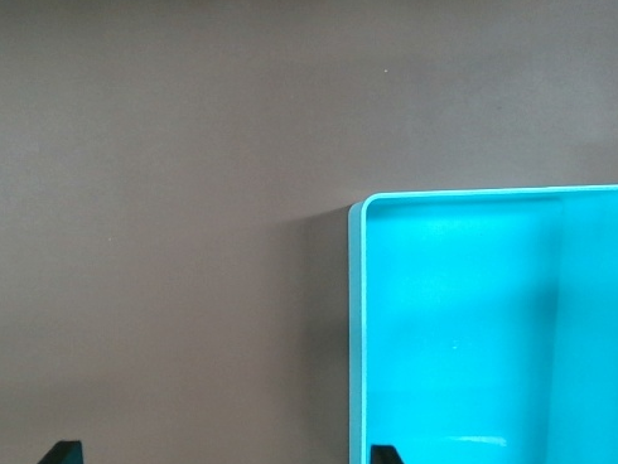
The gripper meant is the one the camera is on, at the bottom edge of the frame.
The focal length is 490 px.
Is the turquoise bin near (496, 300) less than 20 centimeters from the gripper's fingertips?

No

